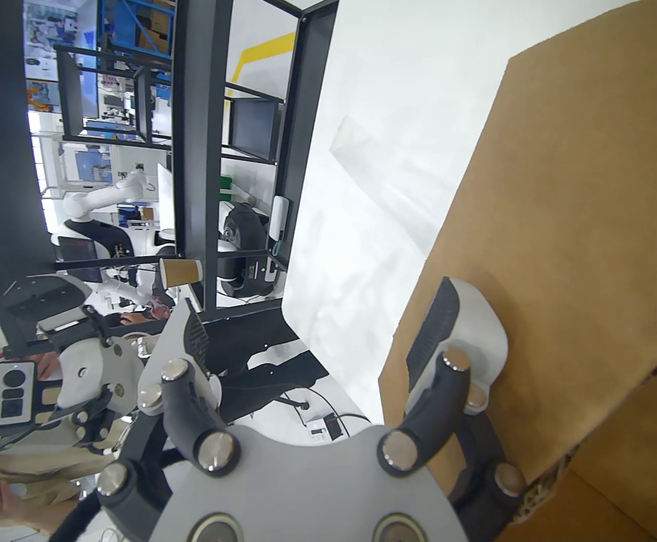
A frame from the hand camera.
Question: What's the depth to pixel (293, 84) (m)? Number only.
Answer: 0.740

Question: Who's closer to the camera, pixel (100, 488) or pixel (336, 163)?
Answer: pixel (100, 488)

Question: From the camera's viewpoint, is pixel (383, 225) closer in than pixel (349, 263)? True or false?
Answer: True

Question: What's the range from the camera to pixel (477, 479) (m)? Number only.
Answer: 0.065

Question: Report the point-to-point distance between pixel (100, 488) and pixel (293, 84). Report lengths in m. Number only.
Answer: 0.944

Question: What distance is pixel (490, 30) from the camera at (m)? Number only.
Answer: 0.177

